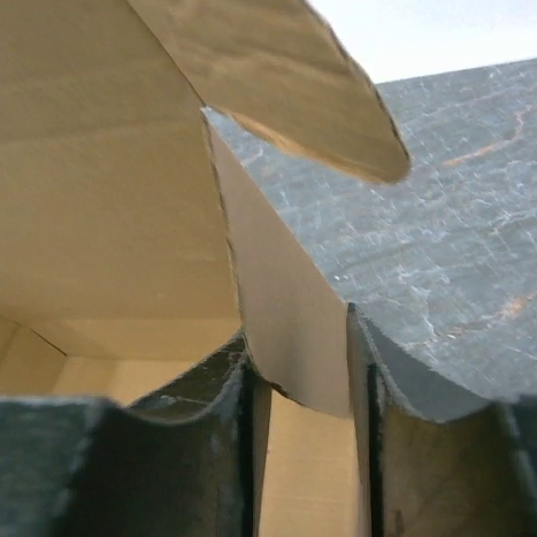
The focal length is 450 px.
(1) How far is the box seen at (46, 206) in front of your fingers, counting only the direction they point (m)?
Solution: 0.045 meters
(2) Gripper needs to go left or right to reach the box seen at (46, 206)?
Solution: left
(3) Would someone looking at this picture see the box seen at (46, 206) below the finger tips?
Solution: no
